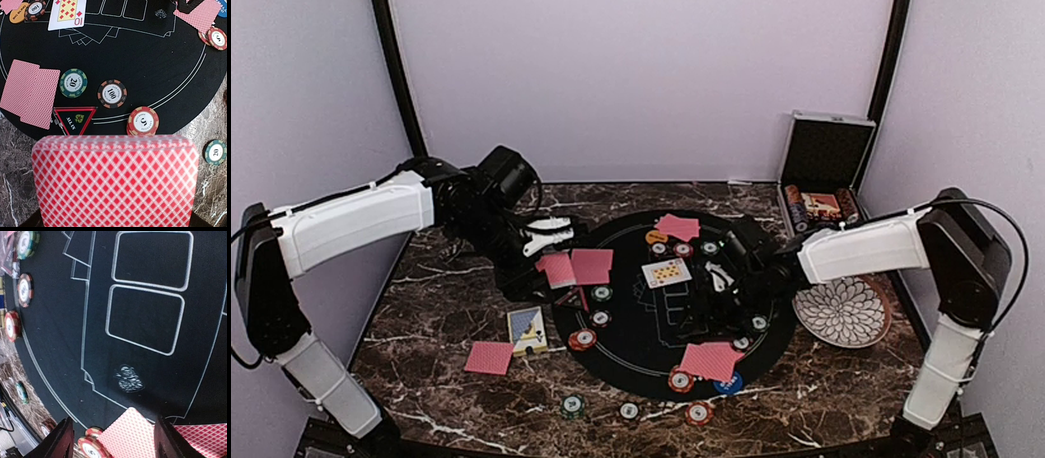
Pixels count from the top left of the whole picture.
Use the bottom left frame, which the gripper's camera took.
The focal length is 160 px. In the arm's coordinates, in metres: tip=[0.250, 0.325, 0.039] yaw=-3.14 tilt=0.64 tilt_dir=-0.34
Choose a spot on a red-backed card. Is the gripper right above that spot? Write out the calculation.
Red-backed card: pixel (129, 434)
Going straight down, the gripper lands at: (130, 411)
Offset right in the image ≈ 0.001 m
Offset up in the image ≈ -0.024 m
Image right, in the arm's axes = (cos(yaw), sin(yaw)) = (cos(-3.14), sin(-3.14)) = (-1.000, -0.002)
Image up, in the arm's axes = (-sin(yaw), cos(yaw)) = (0.002, -1.000)
Move = offset right × image right + offset up × image up = 0.001 × (-1.000, -0.002) + (-0.024) × (0.002, -1.000) = (-0.001, 0.024) m
Target = tip + move = (0.250, 0.325) + (-0.001, 0.024) = (0.249, 0.349) m
Length of the move = √((-0.001)² + 0.024²) = 0.024 m
Lined up (within 0.02 m)? 0.024 ≥ 0.02, so no
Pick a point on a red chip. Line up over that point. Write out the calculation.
Red chip: pixel (90, 449)
Going straight down, the gripper lands at: (130, 411)
Offset right in the image ≈ -0.038 m
Offset up in the image ≈ -0.065 m
Image right, in the arm's axes = (cos(yaw), sin(yaw)) = (cos(-3.14), sin(-3.14)) = (-1.000, -0.002)
Image up, in the arm's axes = (-sin(yaw), cos(yaw)) = (0.002, -1.000)
Move = offset right × image right + offset up × image up = -0.038 × (-1.000, -0.002) + (-0.065) × (0.002, -1.000) = (0.038, 0.065) m
Target = tip + move = (0.250, 0.325) + (0.038, 0.065) = (0.288, 0.390) m
Length of the move = √(0.038² + 0.065²) = 0.075 m
Lined up already (within 0.02 m)? 0.075 ≥ 0.02, so no
